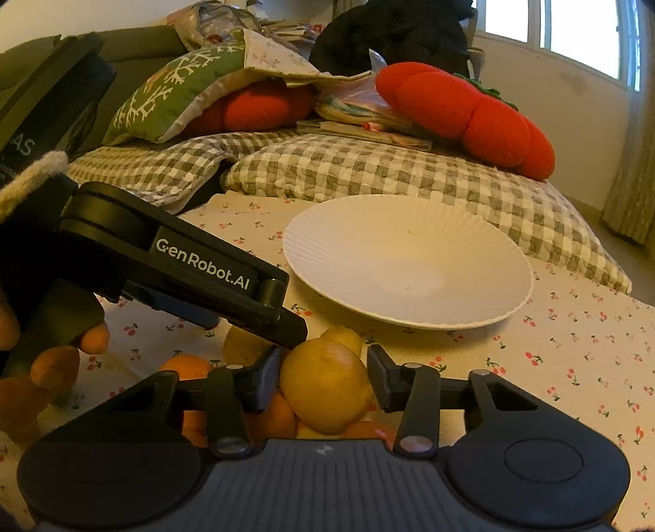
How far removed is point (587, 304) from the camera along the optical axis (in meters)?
0.26

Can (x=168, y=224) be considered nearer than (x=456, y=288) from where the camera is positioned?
Yes

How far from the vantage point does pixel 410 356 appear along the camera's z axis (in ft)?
0.66

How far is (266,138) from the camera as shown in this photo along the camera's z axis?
22.66 inches

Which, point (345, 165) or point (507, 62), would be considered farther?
point (507, 62)

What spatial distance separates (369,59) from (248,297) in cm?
121.2

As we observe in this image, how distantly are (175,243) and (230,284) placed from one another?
2.3cm

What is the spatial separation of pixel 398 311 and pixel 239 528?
0.624 ft

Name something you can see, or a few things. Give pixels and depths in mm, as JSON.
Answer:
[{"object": "white ribbed plate", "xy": [473, 256], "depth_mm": 273}, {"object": "yellow lemon", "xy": [326, 384], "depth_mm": 121}, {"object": "green cushion", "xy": [174, 96], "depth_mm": 436}]

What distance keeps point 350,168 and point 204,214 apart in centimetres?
20.0

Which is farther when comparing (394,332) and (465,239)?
(465,239)

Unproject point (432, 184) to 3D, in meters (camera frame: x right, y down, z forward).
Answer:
(0.132, -0.103, 0.368)

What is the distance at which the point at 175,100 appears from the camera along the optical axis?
1.435 feet

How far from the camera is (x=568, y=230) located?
1.014ft

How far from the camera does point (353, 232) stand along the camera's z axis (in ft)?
0.99

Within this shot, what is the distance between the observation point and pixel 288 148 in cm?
43.4

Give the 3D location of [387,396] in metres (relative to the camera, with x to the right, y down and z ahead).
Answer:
(0.020, 0.043, 0.097)

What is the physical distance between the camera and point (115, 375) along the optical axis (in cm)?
17.1
